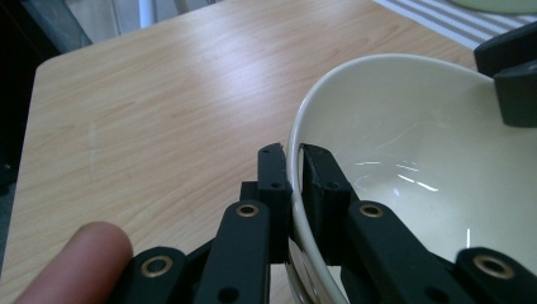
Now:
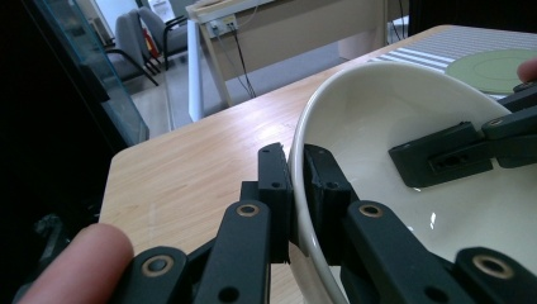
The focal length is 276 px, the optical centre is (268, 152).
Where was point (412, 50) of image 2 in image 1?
out of view
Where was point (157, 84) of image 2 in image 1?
out of view
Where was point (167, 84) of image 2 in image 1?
out of view
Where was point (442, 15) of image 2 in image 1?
out of view
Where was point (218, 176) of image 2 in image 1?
[173, 93]
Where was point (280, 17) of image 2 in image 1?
out of view
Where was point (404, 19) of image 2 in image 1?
out of view
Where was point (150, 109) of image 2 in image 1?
[92, 19]
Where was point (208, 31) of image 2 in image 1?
out of view
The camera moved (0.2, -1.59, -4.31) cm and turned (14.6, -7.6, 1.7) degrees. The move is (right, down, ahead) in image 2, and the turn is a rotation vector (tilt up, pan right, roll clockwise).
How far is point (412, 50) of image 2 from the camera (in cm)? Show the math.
Same point in image 1: out of view, so can't triangulate
Estimated depth ≈ 57.5 cm
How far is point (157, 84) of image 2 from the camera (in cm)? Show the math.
Same point in image 1: out of view, so can't triangulate
Estimated depth ≈ 307.0 cm
